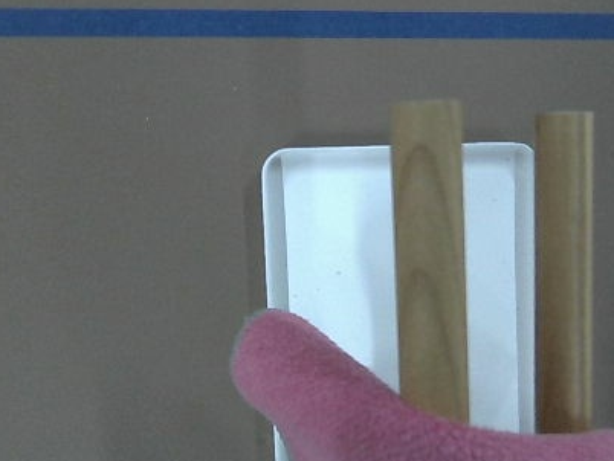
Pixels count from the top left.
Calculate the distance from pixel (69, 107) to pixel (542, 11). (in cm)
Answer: It comes to 18.3 cm.
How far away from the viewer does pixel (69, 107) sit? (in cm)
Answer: The camera is 27.0 cm from pixel (69, 107).
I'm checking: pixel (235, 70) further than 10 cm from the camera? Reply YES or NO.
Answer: YES.
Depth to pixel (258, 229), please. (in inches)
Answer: Maybe 10.8 in.
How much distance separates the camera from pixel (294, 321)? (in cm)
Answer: Pixel (294, 321) sits about 20.4 cm away.
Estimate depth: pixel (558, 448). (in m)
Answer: Roughly 0.143 m from the viewpoint.
